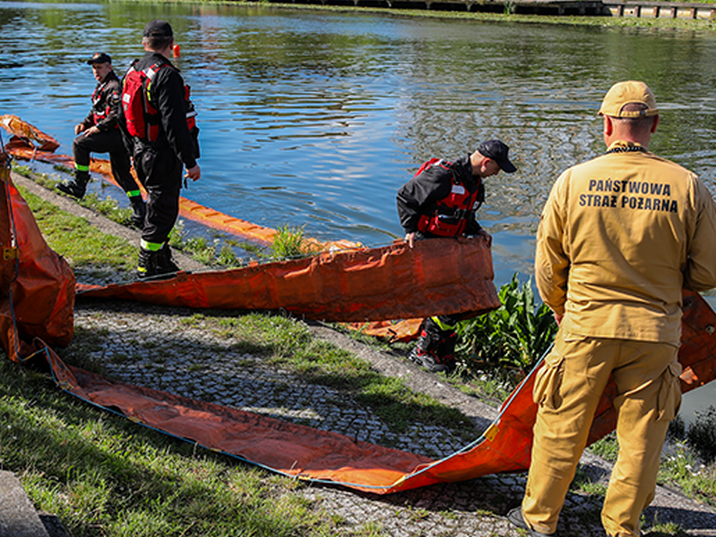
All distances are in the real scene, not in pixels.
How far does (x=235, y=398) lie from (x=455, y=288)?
2.10 meters

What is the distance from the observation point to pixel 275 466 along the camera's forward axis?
14.7 ft

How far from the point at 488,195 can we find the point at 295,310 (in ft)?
25.1

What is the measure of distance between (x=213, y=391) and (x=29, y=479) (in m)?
2.01

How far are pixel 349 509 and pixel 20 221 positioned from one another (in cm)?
284

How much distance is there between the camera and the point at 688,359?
442 cm

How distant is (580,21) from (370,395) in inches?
2186

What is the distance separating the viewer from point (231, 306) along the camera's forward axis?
710cm

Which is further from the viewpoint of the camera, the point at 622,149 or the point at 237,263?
the point at 237,263

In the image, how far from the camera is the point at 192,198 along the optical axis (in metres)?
13.5

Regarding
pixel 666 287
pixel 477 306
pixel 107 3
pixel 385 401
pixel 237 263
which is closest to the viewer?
pixel 666 287

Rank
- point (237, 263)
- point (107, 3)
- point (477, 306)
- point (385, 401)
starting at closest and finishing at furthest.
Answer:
point (385, 401) < point (477, 306) < point (237, 263) < point (107, 3)

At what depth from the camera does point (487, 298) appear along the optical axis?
6.80m

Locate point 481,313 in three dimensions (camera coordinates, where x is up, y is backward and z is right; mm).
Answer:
(-350, -6845, 961)

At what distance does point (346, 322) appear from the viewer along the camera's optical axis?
7.04 m

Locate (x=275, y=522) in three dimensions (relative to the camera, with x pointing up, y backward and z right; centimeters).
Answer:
(-114, -393, -37)

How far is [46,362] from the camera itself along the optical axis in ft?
16.9

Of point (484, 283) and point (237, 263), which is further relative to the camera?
point (237, 263)

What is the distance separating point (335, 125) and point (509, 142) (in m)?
4.16

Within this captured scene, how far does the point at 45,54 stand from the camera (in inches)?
1300

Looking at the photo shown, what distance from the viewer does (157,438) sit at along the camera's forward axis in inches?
180

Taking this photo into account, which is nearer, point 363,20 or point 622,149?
point 622,149

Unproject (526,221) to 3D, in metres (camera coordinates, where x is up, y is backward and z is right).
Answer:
(0.68, -12.65, 2.42)
